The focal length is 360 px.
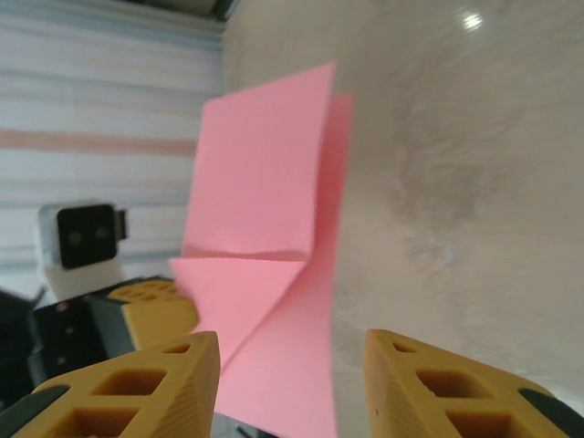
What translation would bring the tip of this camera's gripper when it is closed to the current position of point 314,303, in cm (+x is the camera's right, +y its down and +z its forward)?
(1.1, 0.7, 7.7)

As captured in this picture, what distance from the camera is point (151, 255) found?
0.709 m

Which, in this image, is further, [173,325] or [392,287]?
[392,287]

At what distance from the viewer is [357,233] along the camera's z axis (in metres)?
0.357

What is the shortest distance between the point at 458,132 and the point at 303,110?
0.132 m

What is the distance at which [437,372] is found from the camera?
7.1 cm

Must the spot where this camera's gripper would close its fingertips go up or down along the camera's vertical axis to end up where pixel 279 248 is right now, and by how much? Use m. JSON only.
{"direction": "up", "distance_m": 0.019}

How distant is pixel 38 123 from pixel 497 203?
2.312 feet

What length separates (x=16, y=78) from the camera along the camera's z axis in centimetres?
60.0

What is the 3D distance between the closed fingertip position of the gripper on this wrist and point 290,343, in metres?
0.087

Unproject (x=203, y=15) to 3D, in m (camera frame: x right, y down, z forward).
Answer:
(-0.189, -0.437, 0.776)

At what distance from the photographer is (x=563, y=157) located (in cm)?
19.3

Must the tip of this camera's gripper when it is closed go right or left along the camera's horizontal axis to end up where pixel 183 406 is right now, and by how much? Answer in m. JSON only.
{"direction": "left", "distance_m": 0.021}

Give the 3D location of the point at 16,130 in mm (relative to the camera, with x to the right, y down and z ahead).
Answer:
(-462, -147, 603)

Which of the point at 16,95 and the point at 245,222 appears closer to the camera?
the point at 245,222

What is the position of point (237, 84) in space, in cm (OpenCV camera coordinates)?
(-9.6, -24.3, 65.9)

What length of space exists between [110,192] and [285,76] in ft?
1.332

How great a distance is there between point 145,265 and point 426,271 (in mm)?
579

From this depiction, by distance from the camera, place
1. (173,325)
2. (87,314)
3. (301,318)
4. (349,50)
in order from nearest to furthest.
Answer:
(301,318), (173,325), (87,314), (349,50)

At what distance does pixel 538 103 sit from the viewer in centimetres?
20.3

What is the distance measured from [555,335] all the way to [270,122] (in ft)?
0.648

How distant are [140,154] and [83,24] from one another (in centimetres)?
24.5

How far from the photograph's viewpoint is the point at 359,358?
362mm

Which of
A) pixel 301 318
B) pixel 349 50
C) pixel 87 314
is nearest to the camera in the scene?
pixel 301 318

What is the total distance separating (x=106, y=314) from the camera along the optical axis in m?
0.209

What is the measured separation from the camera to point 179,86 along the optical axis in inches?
28.22

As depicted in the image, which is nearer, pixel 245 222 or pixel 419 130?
pixel 245 222
